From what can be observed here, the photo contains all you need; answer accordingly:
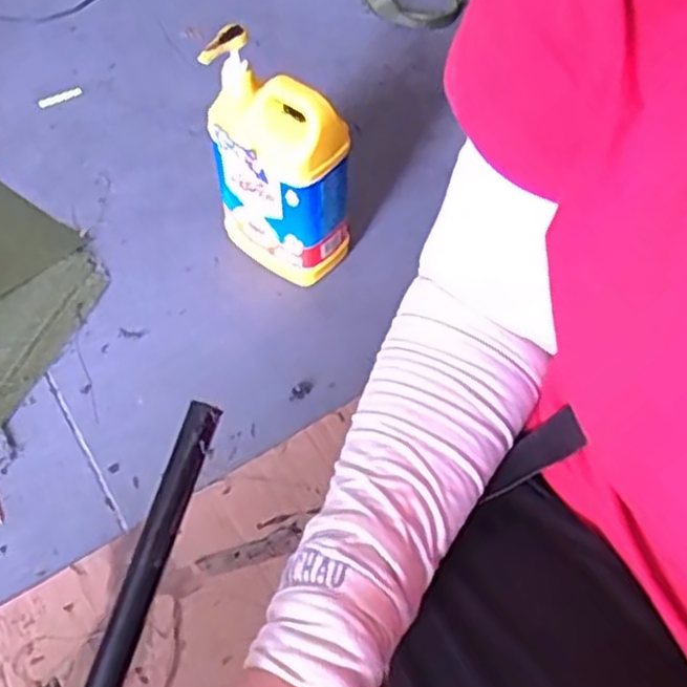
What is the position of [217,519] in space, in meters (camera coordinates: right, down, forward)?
(-0.123, 0.171, 0.768)

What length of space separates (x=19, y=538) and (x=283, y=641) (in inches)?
21.59

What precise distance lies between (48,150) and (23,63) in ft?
0.71

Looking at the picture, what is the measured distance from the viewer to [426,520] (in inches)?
13.56

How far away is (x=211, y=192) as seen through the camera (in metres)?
1.02

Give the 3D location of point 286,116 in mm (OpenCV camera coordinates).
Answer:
(-57, -229, 784)

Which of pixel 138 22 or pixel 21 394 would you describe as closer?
pixel 21 394

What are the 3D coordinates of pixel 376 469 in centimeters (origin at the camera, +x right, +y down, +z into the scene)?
(1.4, 5.5, 34.9)

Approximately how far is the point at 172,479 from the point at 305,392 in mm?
591

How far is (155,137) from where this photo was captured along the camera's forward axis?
1.08 m

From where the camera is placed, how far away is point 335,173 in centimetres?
81.9

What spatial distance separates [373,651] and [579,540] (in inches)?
4.43

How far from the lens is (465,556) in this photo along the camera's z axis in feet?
1.18

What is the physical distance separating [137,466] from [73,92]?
0.64 metres

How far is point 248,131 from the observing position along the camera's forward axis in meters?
0.79

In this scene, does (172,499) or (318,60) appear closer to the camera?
(172,499)

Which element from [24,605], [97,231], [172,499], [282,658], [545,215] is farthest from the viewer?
[97,231]

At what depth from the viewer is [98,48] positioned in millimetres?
1207

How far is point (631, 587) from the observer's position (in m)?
0.34

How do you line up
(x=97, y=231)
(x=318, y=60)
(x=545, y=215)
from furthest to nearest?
(x=318, y=60) → (x=97, y=231) → (x=545, y=215)

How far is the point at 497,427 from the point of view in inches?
14.88

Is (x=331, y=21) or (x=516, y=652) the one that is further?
(x=331, y=21)
